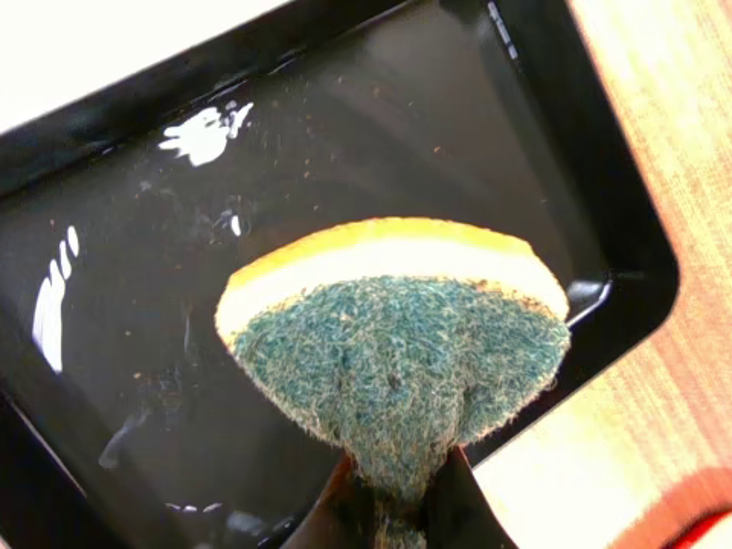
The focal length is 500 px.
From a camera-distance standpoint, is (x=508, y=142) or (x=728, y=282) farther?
(x=728, y=282)

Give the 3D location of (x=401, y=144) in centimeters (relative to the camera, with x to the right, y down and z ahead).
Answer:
(1.7, -5.9, 22.4)

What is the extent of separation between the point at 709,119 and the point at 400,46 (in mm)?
189

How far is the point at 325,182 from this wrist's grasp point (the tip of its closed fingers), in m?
0.146

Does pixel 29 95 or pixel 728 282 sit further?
pixel 728 282

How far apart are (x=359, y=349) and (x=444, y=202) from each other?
0.165 meters

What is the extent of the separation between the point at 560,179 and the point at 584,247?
3.8cm

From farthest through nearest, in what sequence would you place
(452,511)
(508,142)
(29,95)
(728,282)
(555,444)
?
(728,282)
(555,444)
(508,142)
(29,95)
(452,511)

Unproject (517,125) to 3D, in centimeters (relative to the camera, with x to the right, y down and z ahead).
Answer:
(7.4, -7.2, 23.6)

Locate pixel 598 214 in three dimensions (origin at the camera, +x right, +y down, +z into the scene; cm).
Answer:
(11.6, -3.0, 23.8)

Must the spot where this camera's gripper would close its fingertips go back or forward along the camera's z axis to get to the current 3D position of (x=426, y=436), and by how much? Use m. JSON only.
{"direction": "back", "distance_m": 0.020}

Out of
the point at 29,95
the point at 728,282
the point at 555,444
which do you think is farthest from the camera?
the point at 728,282

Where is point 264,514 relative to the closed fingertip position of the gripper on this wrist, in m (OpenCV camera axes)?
(-0.052, 0.073, 0.129)

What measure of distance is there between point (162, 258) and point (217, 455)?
87 millimetres

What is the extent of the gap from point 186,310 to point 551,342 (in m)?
0.167

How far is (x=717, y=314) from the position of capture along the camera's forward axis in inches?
10.94

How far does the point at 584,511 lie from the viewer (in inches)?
10.39

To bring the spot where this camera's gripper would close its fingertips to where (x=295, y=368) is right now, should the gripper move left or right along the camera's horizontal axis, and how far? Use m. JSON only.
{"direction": "left", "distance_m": 0.018}

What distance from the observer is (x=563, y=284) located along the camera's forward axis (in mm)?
245

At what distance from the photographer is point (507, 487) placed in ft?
0.826

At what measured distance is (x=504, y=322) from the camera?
77 millimetres

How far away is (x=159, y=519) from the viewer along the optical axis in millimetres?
215

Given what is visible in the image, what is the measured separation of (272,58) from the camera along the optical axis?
0.682 ft

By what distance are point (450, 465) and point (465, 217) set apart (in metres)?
0.173

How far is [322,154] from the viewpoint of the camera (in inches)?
8.56

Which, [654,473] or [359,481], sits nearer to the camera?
[359,481]

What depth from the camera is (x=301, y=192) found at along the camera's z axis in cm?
21.7
